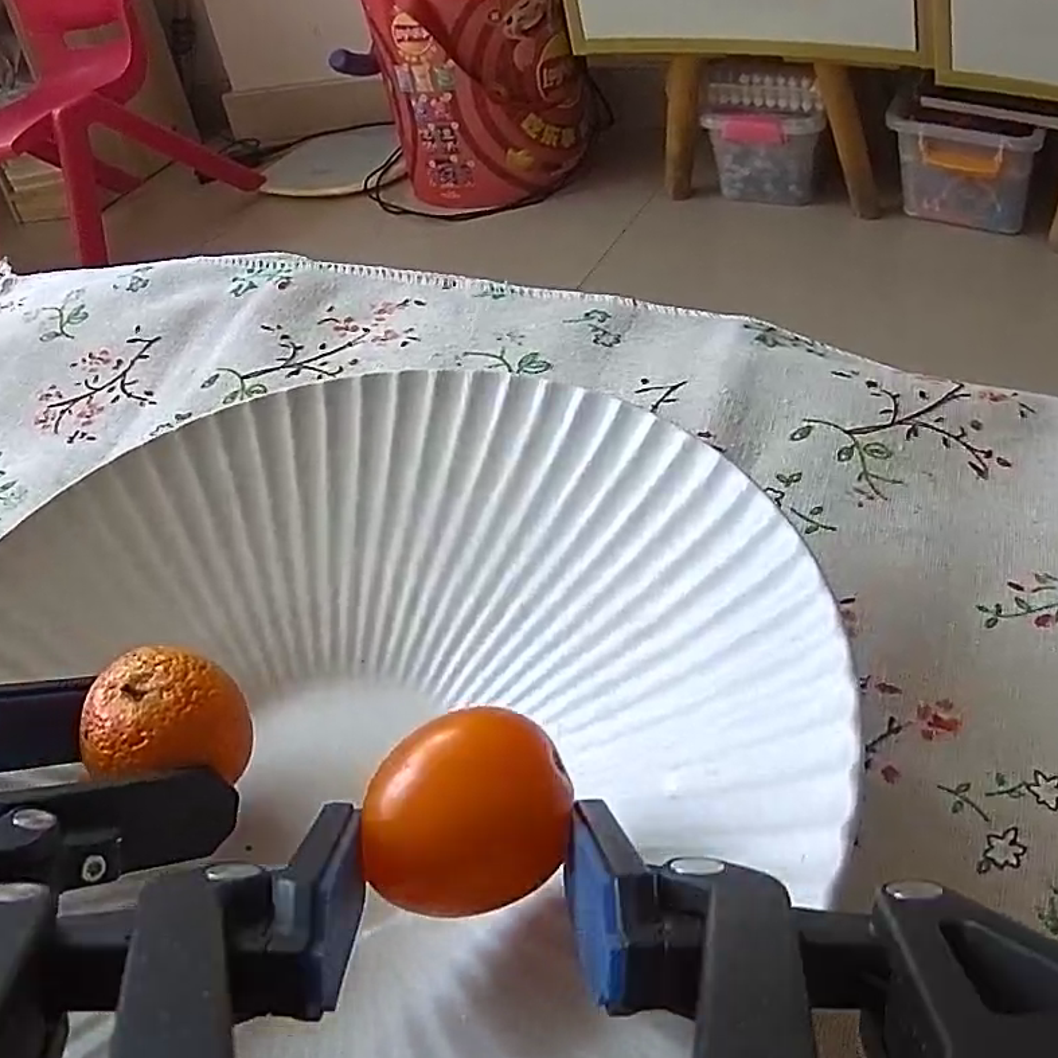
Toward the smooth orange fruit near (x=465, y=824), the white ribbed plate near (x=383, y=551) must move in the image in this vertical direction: down.
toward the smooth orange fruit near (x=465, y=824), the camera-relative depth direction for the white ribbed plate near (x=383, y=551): closer
